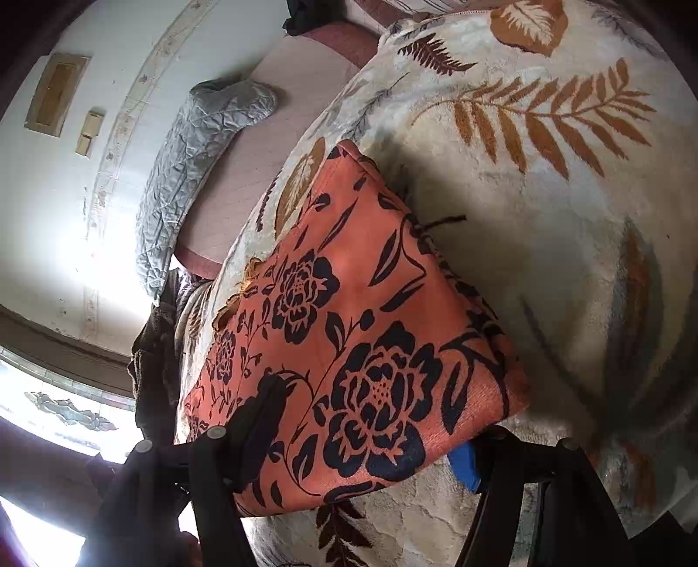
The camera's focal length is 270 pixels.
**Please report the distance between the lens and pixel [320, 181]. [centimeters]**
~20.5 cm

**Please report the distance between the lens and pixel [405, 136]. [centimeters]**
~18.2 cm

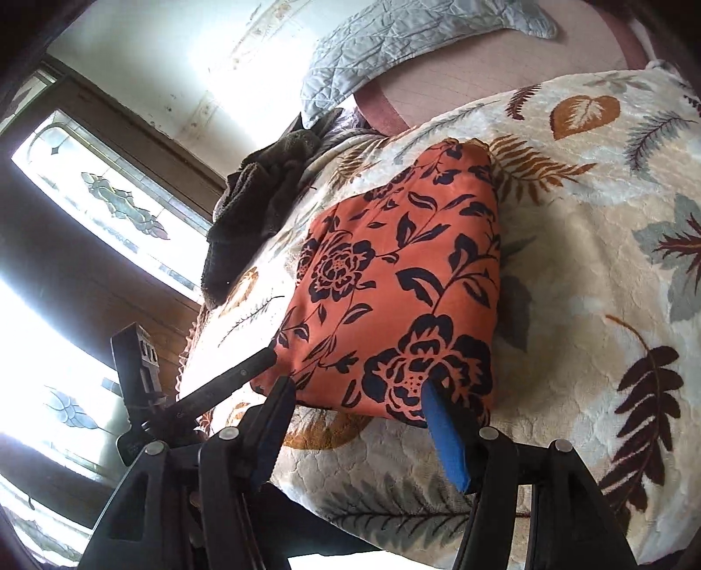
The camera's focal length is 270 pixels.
**Please report the distance between the lens and pixel [368, 493]. [centimeters]**
~16.9 cm

**Please report the distance between the lens and pixel [532, 141]. [centimeters]**
~23.4 cm

